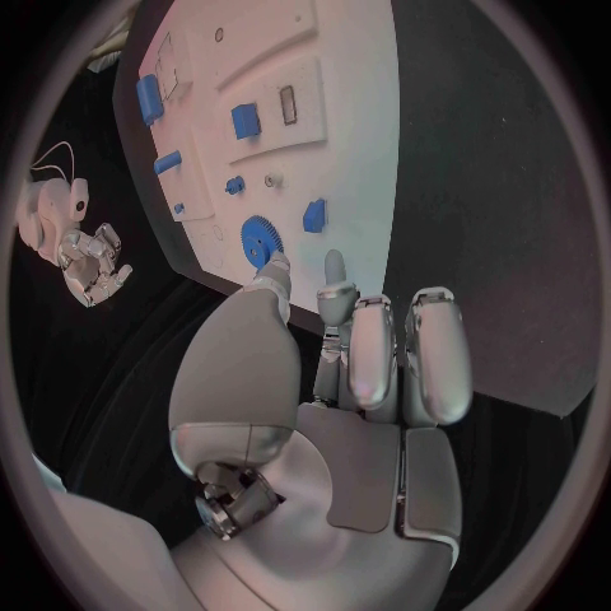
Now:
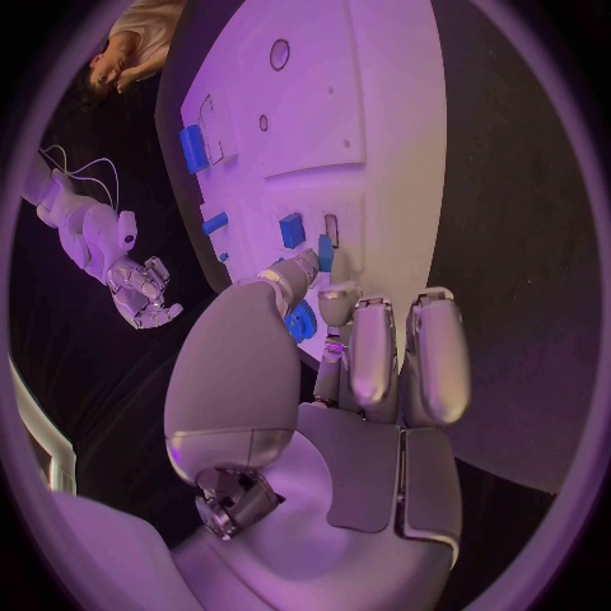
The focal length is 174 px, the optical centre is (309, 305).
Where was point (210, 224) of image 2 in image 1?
[161, 163]
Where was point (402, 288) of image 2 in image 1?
[373, 147]
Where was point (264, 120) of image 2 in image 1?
[219, 32]
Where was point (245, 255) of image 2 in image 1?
[200, 192]
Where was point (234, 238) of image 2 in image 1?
[189, 179]
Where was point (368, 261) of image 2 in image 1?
[331, 128]
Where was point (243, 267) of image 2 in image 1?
[199, 210]
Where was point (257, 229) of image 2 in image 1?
[211, 154]
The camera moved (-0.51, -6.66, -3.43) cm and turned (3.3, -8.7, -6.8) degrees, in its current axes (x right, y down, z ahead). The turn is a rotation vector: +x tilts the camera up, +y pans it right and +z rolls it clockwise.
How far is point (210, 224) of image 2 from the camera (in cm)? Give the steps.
Match in image 1: (161, 163)
Lens distortion: too large to triangulate
Estimated depth ≈ 21.4 cm
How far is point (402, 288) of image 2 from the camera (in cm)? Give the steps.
Match in image 1: (373, 147)
Lens distortion: too large to triangulate
Estimated depth ≈ 13.0 cm
